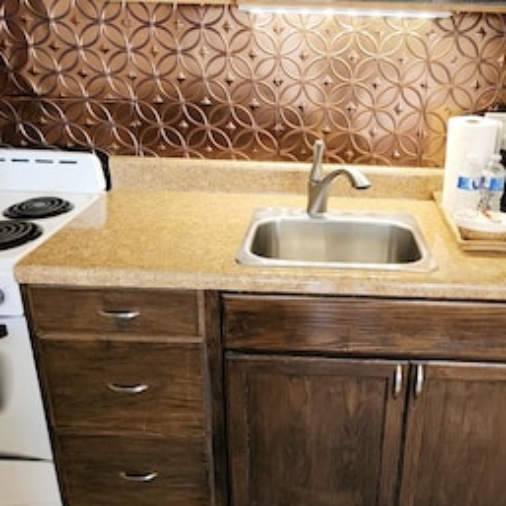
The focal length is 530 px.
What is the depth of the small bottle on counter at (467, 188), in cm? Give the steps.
Edge pixels: (473, 156), (465, 211)
Real size ≈ 17.3 cm
Size in the image = √((473 − 465)² + (211 − 156)²) = 56 px
Depth = focal length × real size ÷ size in the image = 530 × 17.3 ÷ 56 = 163.7 cm
